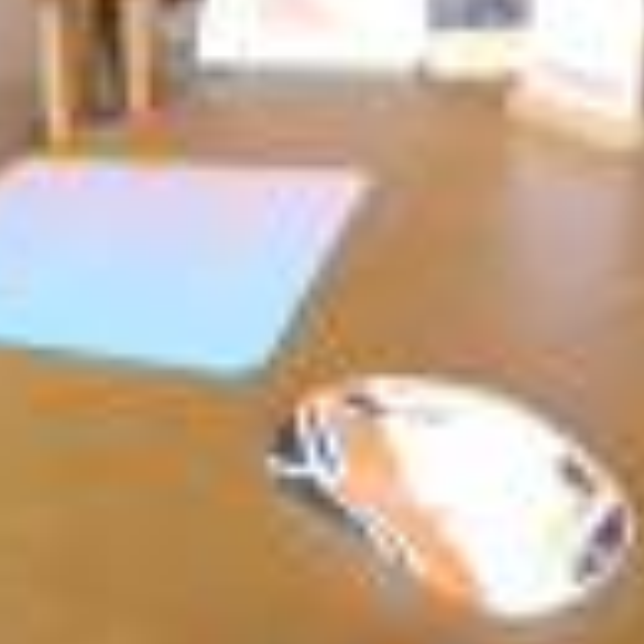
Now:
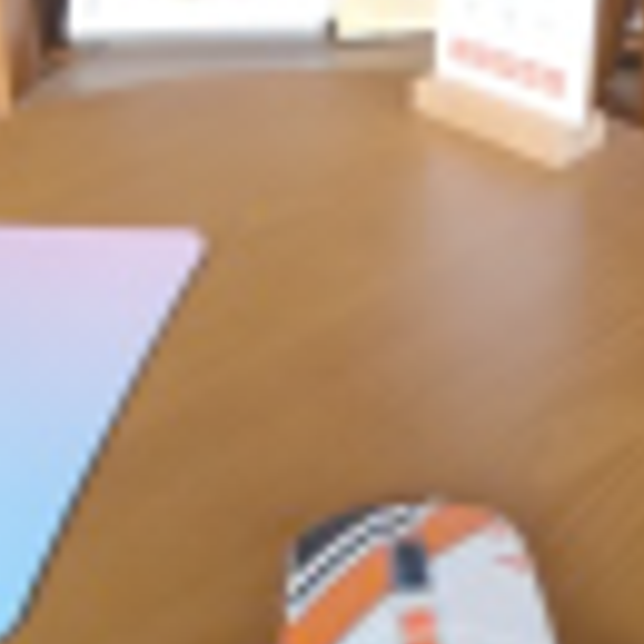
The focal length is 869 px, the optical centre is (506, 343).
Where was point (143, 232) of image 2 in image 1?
[321, 172]
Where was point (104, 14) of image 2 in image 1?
[228, 46]
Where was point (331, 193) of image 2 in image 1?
[455, 158]
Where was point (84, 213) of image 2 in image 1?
[272, 161]
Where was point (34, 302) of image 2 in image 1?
[247, 207]
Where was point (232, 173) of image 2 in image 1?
[380, 144]
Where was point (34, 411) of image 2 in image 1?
[261, 261]
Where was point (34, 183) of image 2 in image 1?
[225, 143]
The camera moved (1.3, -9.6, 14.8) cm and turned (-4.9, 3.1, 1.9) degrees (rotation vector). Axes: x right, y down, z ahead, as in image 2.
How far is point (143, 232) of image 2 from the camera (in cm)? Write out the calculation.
Match in image 1: (321, 172)
Lens distortion: too large to triangulate
Depth ≈ 35.8 cm
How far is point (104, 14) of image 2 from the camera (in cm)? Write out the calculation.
Match in image 1: (228, 46)
Lens distortion: too large to triangulate
Depth ≈ 81.9 cm
